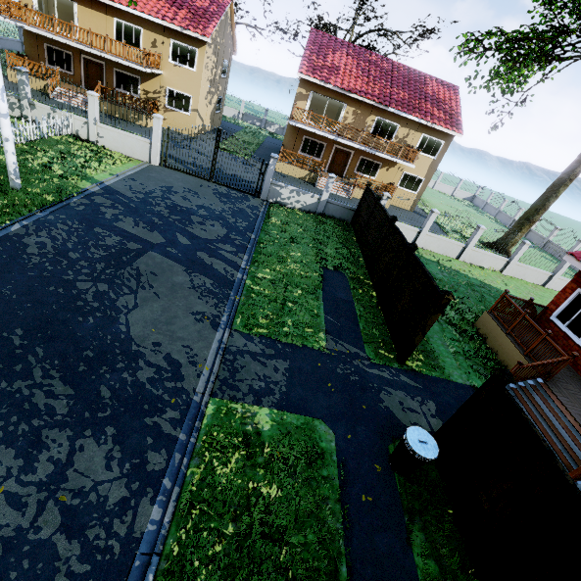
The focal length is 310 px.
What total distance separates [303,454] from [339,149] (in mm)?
25459

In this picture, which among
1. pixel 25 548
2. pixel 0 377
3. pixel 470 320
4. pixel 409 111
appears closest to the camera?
pixel 25 548

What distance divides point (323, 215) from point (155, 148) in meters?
10.0

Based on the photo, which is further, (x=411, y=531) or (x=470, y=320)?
(x=470, y=320)

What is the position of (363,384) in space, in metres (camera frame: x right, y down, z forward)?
(1.90, 2.47, 8.19)

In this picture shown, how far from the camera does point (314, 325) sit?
9.62 m

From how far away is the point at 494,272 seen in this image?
2022 cm

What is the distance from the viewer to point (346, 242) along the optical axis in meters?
16.3

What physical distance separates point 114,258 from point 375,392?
27.9 ft

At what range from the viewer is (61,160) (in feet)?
46.5

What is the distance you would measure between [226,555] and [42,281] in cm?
747

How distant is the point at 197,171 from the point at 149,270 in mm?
11615

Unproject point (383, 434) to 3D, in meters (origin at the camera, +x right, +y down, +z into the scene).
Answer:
(2.11, 3.27, 7.07)

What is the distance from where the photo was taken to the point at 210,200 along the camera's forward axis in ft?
51.7

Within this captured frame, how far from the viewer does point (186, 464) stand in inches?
210

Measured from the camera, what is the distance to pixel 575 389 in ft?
31.5

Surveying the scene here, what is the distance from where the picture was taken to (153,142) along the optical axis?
17.0 metres

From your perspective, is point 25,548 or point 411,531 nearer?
point 25,548

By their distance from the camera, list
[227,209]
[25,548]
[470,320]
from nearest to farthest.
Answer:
[25,548], [470,320], [227,209]

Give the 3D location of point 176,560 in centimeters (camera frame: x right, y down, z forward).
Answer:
(-158, 376, 425)

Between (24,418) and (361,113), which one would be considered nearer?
(24,418)

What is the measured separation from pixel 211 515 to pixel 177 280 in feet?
21.2

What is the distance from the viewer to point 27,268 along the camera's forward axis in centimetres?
801
